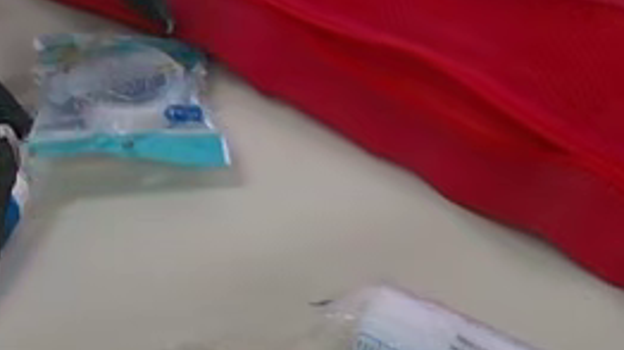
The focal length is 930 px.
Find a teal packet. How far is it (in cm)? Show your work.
Location: (120, 94)
Opposite edges: (41, 94), (203, 104)
Size in pixels = √((203 - 41)² + (104 - 94)²) = 162 px
Actual size ≈ 6.8 cm
Depth = focal length · actual size / size in pixels = 930 · 6.8 / 162 = 39.0 cm
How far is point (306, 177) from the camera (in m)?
0.34
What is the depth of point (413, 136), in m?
0.35
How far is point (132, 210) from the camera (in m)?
0.33
